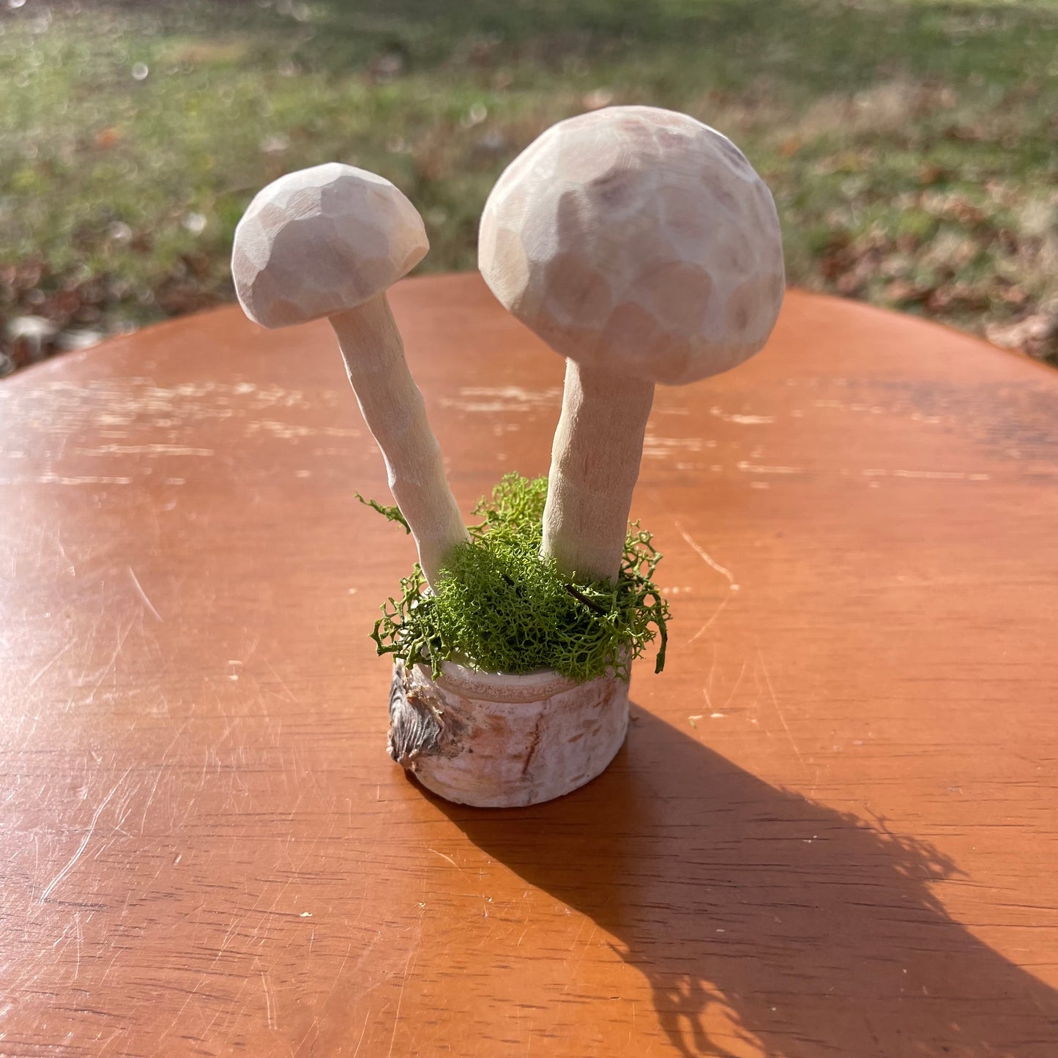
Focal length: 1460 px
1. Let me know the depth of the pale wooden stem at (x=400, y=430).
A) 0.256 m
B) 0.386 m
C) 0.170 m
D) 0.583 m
A
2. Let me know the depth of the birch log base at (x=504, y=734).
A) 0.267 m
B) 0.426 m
A
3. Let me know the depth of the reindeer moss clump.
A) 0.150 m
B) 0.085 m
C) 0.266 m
C
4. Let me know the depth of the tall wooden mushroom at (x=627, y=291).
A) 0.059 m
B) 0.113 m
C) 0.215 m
C
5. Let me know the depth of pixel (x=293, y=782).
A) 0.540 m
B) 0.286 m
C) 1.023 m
B
